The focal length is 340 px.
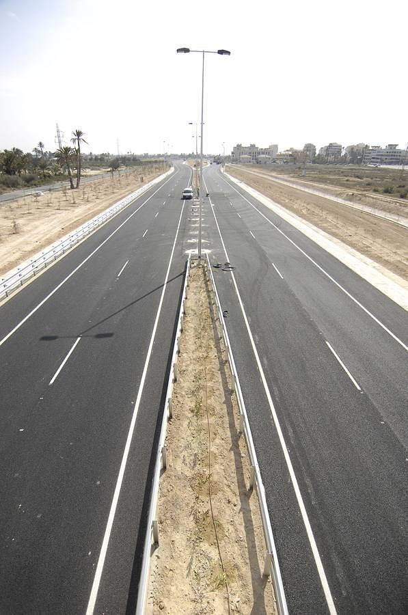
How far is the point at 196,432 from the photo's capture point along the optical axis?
29.8 feet

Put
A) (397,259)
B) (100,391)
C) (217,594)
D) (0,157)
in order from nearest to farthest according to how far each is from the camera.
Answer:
(217,594)
(100,391)
(397,259)
(0,157)

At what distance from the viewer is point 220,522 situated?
22.6 ft

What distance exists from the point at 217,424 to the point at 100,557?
4.05 meters

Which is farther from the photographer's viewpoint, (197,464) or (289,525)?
(197,464)

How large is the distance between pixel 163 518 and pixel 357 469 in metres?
4.75

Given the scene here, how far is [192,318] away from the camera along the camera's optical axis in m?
15.1

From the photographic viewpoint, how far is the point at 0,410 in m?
9.81

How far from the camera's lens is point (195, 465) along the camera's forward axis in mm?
8156

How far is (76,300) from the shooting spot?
1689cm

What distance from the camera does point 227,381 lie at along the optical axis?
11.0 meters

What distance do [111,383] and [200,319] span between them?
531cm

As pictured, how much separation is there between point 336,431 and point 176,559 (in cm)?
530

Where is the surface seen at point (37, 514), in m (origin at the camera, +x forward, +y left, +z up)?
(7.07, 3.49, -4.32)

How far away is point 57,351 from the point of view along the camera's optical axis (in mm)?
12602

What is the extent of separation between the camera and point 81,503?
24.0 ft

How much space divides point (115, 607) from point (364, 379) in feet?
30.6

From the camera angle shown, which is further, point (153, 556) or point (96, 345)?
point (96, 345)

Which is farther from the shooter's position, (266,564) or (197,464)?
(197,464)

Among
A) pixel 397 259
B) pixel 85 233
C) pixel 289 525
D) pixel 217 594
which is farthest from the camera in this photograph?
pixel 85 233

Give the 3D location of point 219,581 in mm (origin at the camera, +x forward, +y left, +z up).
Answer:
(5930, -264, -4815)

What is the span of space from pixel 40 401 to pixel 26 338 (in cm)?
424

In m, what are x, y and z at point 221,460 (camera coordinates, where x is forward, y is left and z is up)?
(8.27, -0.43, -3.75)
